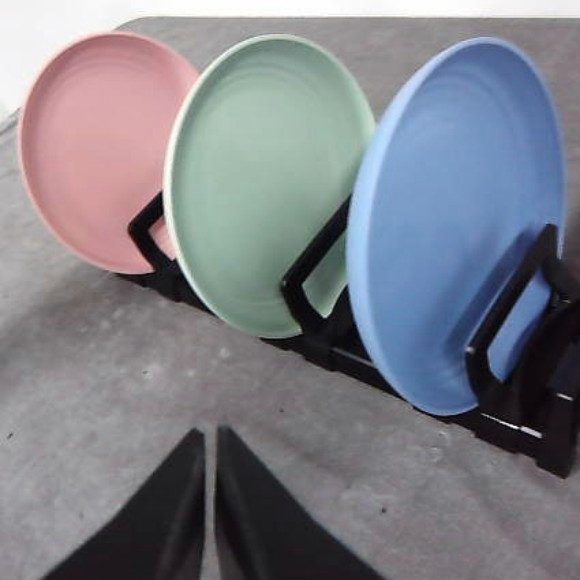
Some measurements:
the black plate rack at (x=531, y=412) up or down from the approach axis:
down
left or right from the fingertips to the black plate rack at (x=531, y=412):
right
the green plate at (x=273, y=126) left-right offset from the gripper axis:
right: 4.5cm
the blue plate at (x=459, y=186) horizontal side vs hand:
right
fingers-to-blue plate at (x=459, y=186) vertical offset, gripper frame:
up: 0.6cm
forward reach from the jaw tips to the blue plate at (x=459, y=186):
24.7cm
